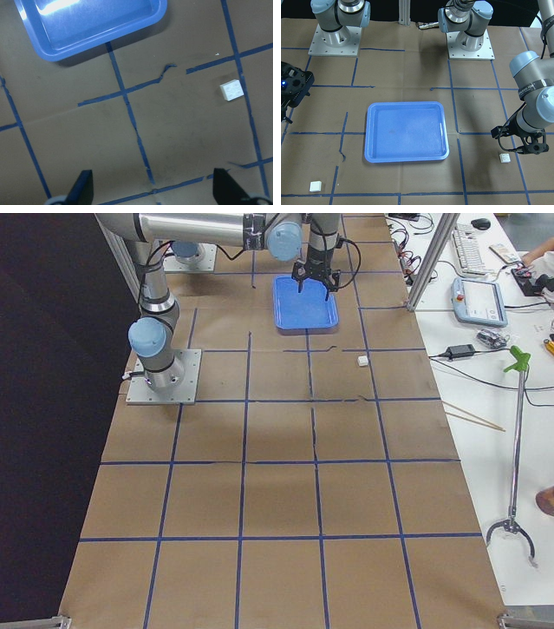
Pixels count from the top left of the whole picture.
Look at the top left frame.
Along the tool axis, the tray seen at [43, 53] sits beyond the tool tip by 231 mm.
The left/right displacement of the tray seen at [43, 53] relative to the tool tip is 191 mm to the left.
